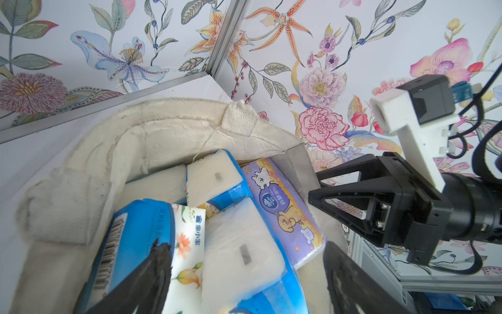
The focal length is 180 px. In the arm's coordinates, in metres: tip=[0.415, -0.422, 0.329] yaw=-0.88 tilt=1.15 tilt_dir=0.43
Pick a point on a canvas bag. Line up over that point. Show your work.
Canvas bag: pixel (159, 133)
Spot straight below the gripper: (205, 264)
Error right in the image ~ -0.065 m
Error up in the image ~ 0.113 m
Image right, in the arm's axes = (cos(yaw), sin(yaw)) = (cos(-0.88), sin(-0.88)) = (0.637, -0.771)
Image up, in the arm's axes = (-sin(yaw), cos(yaw)) = (0.771, 0.637)
Move = error right * image right + error up * image up = -0.065 * (0.637, -0.771) + 0.113 * (0.771, 0.637) = (0.046, 0.122) m
New position = tip + move = (0.415, -0.422) + (0.046, 0.122) = (0.461, -0.300) m
Length of the move = sqrt(0.046**2 + 0.122**2) = 0.130 m
Already lined up (within 0.02 m)? 0.130 >= 0.02, so no
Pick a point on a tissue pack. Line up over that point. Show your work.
Tissue pack: pixel (286, 214)
Spot straight below the gripper: (205, 264)
Error right in the image ~ 0.090 m
Error up in the image ~ 0.051 m
Image right, in the arm's axes = (cos(yaw), sin(yaw)) = (cos(-0.88), sin(-0.88)) = (0.637, -0.771)
Image up, in the arm's axes = (-sin(yaw), cos(yaw)) = (0.771, 0.637)
Move = error right * image right + error up * image up = 0.090 * (0.637, -0.771) + 0.051 * (0.771, 0.637) = (0.097, -0.037) m
New position = tip + move = (0.415, -0.422) + (0.097, -0.037) = (0.512, -0.459) m
Length of the move = sqrt(0.097**2 + (-0.037)**2) = 0.104 m
Already lined up (within 0.02 m)? 0.104 >= 0.02, so no
